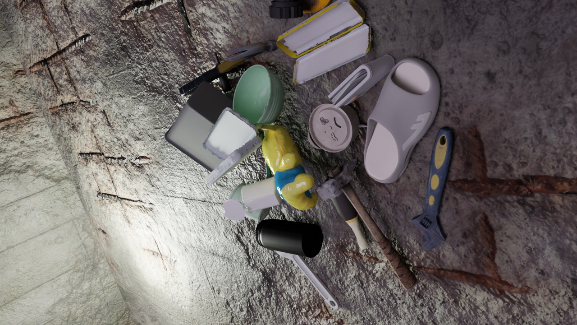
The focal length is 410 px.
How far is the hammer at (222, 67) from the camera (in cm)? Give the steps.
Edges: (179, 89), (274, 40)
Actual size across the line of sight ≈ 26.5 cm
Apparent size = √((274 - 179)² + (89 - 40)²) = 107 px
Depth = focal length × actual size / apparent size = 410 × 26.5 / 107 = 101.5 cm
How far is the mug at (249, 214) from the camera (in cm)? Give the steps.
Edges: (240, 183), (259, 221)
Actual size across the line of sight ≈ 12.2 cm
Apparent size = √((259 - 240)² + (221 - 183)²) = 42 px
Depth = focal length × actual size / apparent size = 410 × 12.2 / 42 = 119.1 cm
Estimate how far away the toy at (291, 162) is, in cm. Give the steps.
Edges: (272, 125), (304, 209)
Actual size across the line of sight ≈ 20.4 cm
Apparent size = √((304 - 272)² + (209 - 125)²) = 90 px
Depth = focal length × actual size / apparent size = 410 × 20.4 / 90 = 92.9 cm
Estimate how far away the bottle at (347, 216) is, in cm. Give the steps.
Edges: (337, 196), (368, 246)
Actual size across the line of sight ≈ 13.6 cm
Apparent size = √((368 - 337)² + (246 - 196)²) = 59 px
Depth = focal length × actual size / apparent size = 410 × 13.6 / 59 = 94.5 cm
